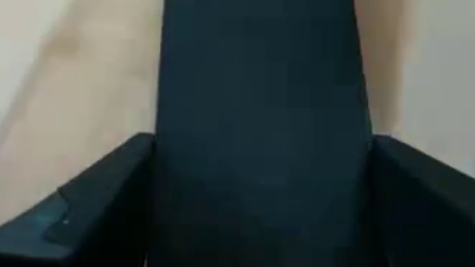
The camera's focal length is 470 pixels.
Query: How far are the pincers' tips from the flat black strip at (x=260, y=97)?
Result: 13 millimetres
